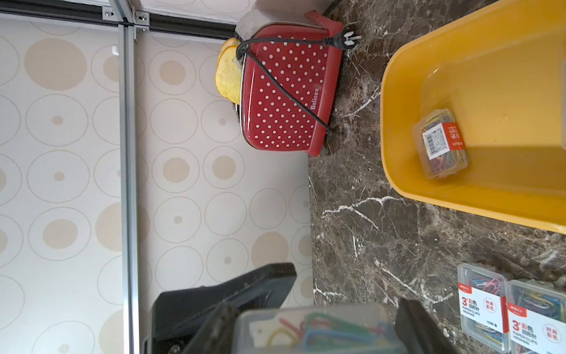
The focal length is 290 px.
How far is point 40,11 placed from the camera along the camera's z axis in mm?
635

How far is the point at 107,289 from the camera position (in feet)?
2.34

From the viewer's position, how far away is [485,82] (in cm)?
27.7

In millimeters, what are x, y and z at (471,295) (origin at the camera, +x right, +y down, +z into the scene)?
(202, 117, 296)

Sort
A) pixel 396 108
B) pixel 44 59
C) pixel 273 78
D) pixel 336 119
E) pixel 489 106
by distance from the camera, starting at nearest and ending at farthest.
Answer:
pixel 489 106
pixel 396 108
pixel 273 78
pixel 336 119
pixel 44 59

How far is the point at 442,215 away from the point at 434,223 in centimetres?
1.9

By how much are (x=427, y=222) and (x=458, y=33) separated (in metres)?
0.23

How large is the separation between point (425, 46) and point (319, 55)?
0.27 m

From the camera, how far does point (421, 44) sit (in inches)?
11.42

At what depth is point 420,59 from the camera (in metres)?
0.32

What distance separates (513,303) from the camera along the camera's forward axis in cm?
25.4

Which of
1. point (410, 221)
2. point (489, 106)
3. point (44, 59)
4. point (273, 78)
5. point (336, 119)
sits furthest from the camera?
point (44, 59)

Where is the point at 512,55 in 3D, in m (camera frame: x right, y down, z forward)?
(0.222, -0.109, 0.247)

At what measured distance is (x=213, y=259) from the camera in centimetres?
78.5

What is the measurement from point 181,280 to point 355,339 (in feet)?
2.46

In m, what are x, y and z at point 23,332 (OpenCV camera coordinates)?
(-0.509, 0.284, 0.675)

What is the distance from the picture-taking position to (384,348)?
0.08 m

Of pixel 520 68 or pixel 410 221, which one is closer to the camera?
pixel 520 68

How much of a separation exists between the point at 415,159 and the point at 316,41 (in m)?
0.28

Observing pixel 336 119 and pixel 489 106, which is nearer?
pixel 489 106

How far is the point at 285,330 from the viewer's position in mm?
90

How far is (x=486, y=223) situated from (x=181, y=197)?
65.4 cm

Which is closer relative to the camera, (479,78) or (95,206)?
(479,78)
